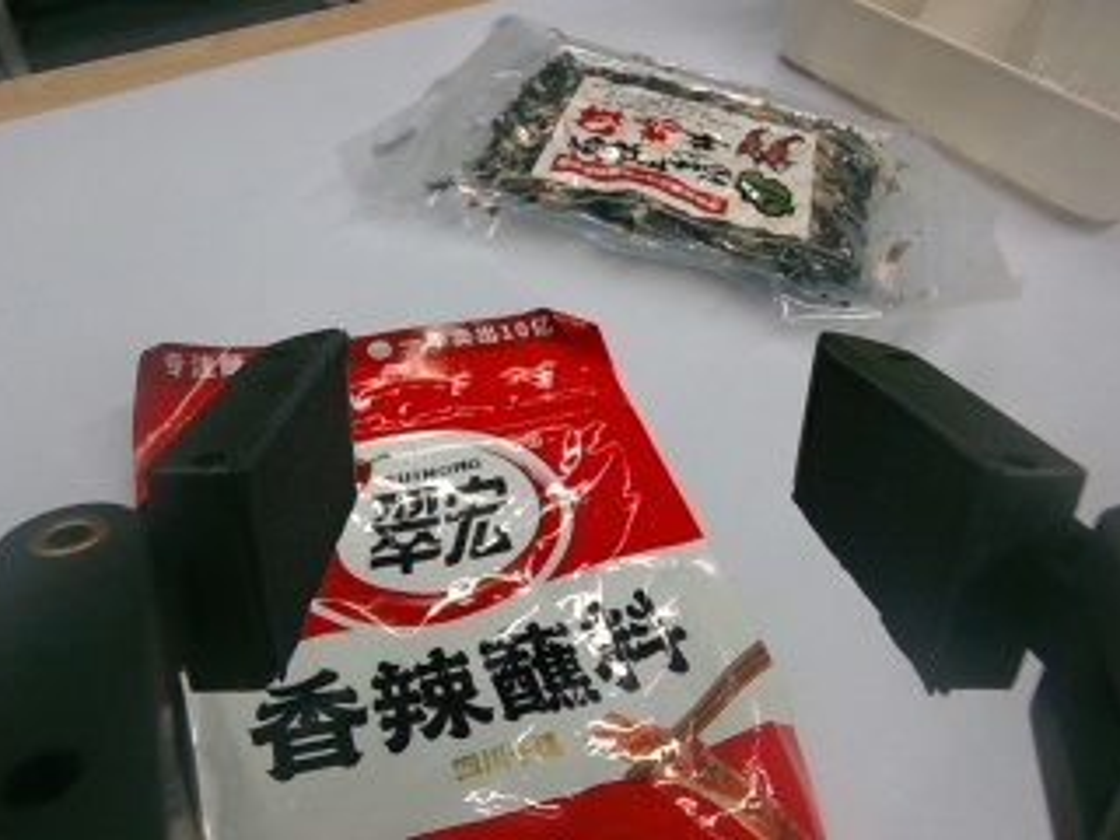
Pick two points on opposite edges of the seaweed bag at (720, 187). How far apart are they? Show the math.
Physical size ≈ 26.8 cm
Opposite edges: (423, 101), (1001, 268)
Size in the image = √((1001 - 423)² + (268 - 101)²) = 602 px
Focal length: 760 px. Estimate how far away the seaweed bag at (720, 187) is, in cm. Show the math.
Distance = focal length · physical size / size in the image = 760 · 26.8 / 602 = 33.8 cm
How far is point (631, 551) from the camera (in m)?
0.23
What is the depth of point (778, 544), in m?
0.23
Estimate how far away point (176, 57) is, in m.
0.41
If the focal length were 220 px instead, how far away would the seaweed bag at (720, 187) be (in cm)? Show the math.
Distance = focal length · physical size / size in the image = 220 · 26.8 / 602 = 9.8 cm
